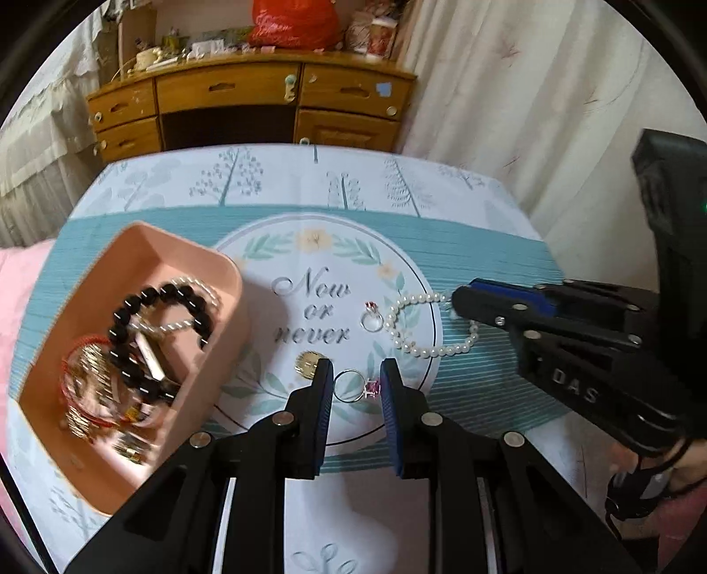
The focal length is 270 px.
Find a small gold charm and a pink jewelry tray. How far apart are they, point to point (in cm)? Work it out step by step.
Small gold charm: pixel (305, 365), depth ≈ 17.0 cm
Pink jewelry tray: pixel (143, 256), depth ≈ 17.3 cm
Offset in the image plane ≈ 16.1 cm
Depth offset = 17.3 − 17.0 = 0.3 cm
Distance = √(offset in the image plane² + depth offset²) = √(16.1² + 0.3²) = 16.1 cm
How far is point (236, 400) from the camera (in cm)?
15.0
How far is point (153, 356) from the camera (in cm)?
12.7
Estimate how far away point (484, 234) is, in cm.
29.0
